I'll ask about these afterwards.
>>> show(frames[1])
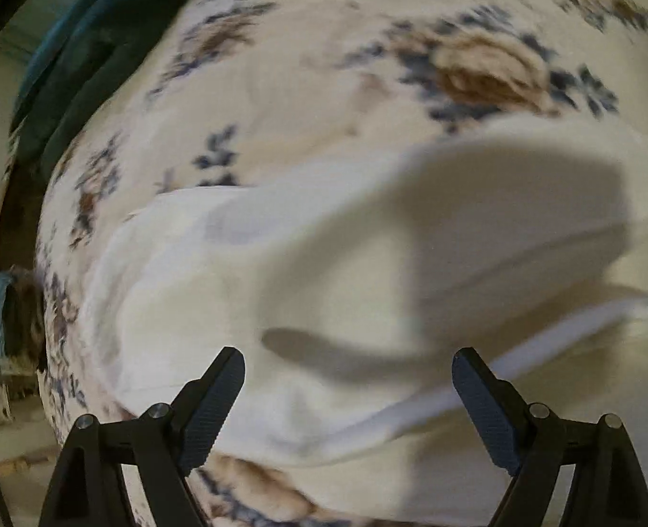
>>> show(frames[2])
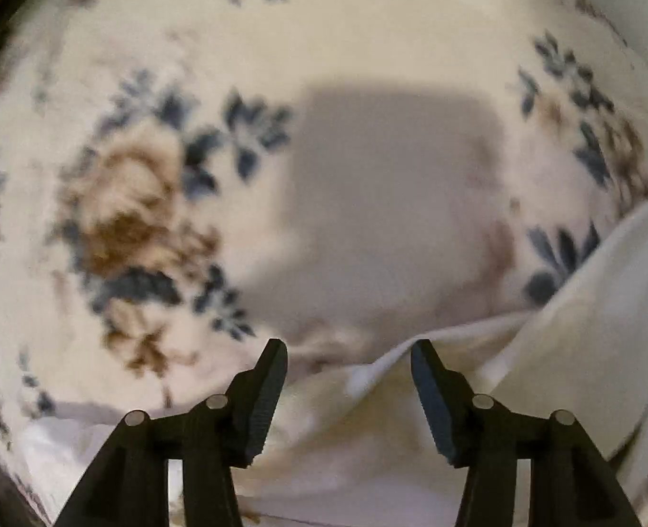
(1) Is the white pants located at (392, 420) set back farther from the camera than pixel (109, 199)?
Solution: no
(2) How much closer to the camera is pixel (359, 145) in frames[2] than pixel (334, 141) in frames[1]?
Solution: 6.5 cm
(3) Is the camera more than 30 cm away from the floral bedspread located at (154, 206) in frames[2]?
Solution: no
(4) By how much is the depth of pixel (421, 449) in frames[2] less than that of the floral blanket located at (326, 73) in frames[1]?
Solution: 9.0 cm
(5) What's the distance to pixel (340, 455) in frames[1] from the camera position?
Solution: 13.6 cm
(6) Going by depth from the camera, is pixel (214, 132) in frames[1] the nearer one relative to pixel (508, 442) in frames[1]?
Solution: no
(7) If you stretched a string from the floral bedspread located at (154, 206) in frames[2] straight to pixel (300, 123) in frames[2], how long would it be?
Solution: 9.2 cm
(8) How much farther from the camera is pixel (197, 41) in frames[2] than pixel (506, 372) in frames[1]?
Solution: 2.9 cm
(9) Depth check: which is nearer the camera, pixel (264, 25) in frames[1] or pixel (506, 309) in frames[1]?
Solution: pixel (506, 309) in frames[1]
